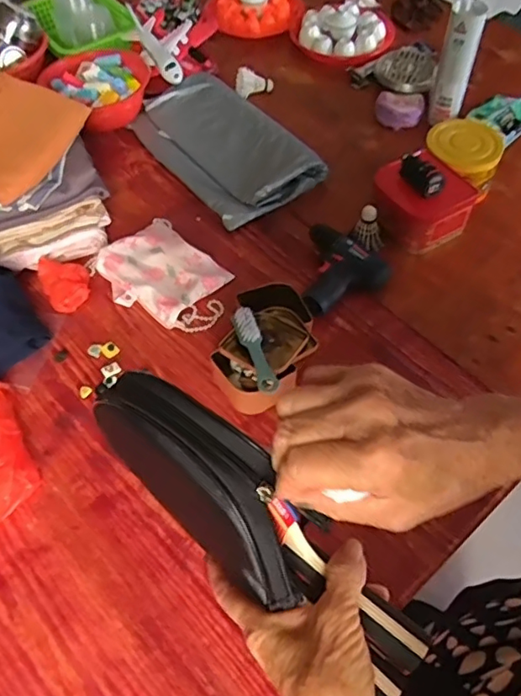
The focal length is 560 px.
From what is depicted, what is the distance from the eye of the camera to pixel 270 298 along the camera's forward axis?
87.3cm

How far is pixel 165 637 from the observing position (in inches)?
26.31

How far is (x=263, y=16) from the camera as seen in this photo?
1.40 m

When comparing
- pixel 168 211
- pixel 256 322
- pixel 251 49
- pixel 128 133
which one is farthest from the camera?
pixel 251 49

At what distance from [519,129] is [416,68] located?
0.26m

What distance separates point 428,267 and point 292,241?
251 millimetres

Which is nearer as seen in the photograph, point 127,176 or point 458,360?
point 458,360

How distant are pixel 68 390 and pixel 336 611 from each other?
2.134 ft

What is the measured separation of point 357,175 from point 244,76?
0.39 m

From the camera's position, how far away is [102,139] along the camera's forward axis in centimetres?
120.7

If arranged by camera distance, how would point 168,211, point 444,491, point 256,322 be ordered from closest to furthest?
point 444,491, point 256,322, point 168,211

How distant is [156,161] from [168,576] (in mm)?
817

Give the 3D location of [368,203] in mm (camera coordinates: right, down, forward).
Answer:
(188, -252, 975)

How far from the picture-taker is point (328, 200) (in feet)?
3.48

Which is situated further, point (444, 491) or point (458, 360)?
point (458, 360)

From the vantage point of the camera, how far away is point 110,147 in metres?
1.19

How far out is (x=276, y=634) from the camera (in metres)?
0.31

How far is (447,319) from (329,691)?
2.432 feet

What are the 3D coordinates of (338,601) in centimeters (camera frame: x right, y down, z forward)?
(4.4, 14.3, 31.3)

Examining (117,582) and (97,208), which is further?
(97,208)

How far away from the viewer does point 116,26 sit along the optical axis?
1332mm

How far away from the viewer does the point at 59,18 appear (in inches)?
54.39

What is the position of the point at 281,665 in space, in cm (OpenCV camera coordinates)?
(1.1, 17.3, 30.3)
